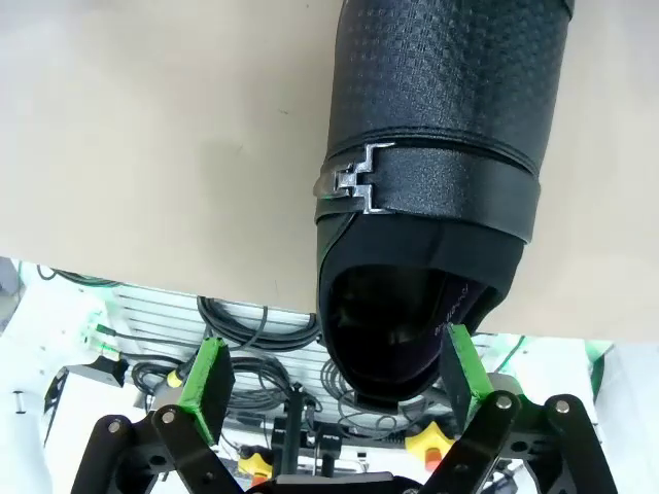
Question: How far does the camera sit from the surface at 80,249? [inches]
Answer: Somewhere near 12.1 inches.

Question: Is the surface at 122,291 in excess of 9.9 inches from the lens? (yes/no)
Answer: Yes

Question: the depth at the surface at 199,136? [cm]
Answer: Close to 20.9 centimetres.

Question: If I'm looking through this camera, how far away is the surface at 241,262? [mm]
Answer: That's 266 millimetres.

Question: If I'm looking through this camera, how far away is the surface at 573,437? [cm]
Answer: 7.1 centimetres from the camera.

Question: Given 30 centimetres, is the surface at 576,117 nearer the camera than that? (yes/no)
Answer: Yes

